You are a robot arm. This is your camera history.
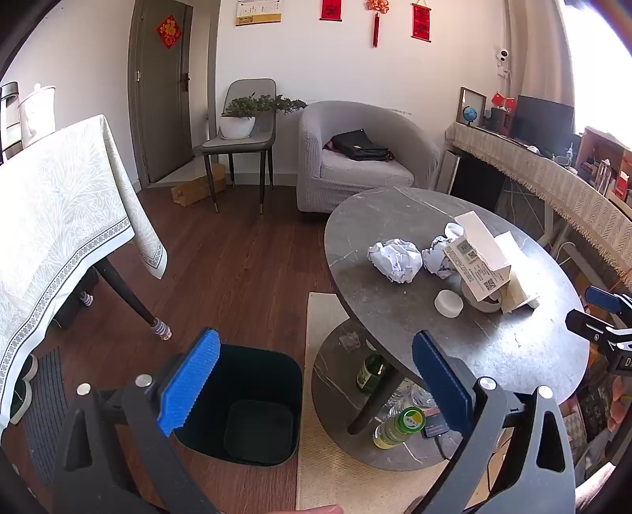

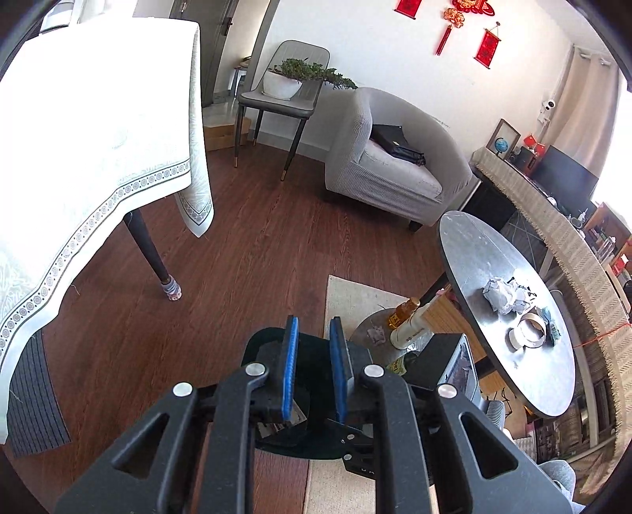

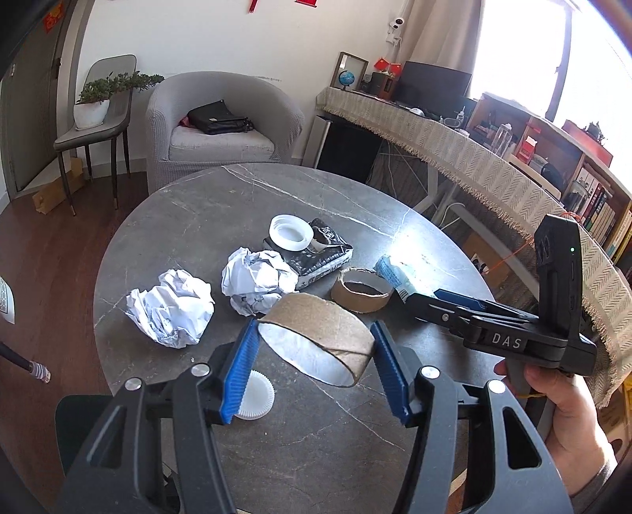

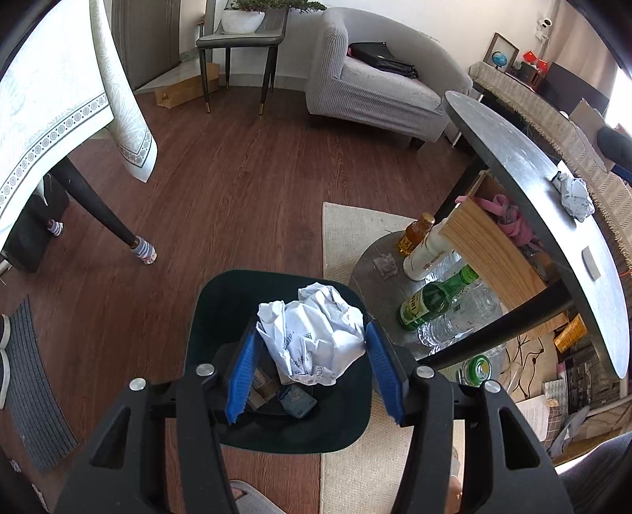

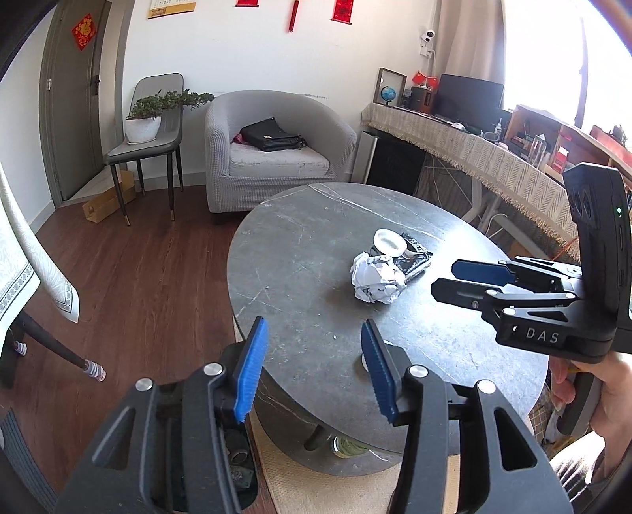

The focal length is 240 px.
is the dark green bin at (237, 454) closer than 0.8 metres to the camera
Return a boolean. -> true
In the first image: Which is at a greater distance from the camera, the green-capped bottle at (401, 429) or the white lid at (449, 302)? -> The green-capped bottle, I'd say.
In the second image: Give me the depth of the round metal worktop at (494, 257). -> It's about 0.386 metres away.
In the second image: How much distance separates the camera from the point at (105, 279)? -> 0.606 metres.
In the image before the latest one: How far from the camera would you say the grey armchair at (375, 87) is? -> The depth is 0.793 metres.
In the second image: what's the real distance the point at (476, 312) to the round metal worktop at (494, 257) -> About 0.221 metres, straight-line.
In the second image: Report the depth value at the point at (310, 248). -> 1.019 metres from the camera.
